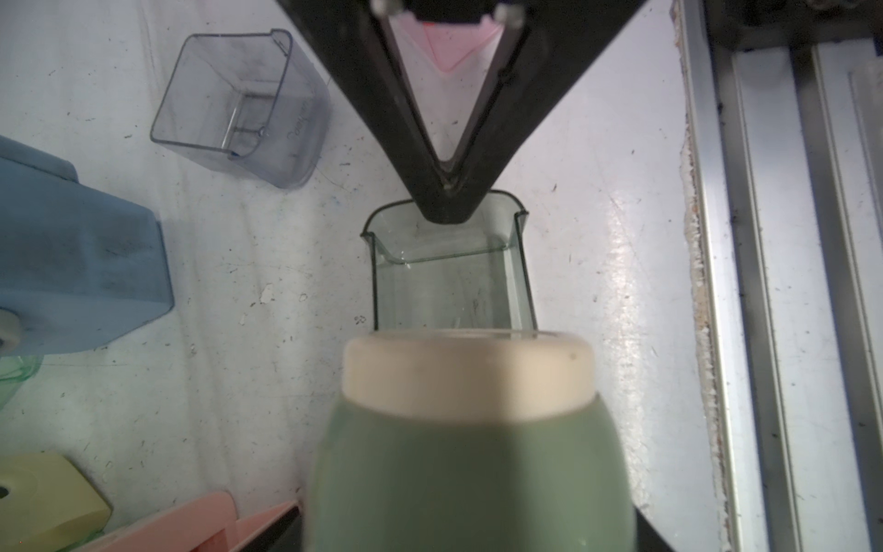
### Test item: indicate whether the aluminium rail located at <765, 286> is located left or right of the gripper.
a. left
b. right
b

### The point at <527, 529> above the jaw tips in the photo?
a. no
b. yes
a

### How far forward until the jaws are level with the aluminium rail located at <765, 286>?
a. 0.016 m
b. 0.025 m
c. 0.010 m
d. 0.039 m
d

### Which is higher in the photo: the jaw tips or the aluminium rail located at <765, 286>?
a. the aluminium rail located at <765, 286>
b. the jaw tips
a

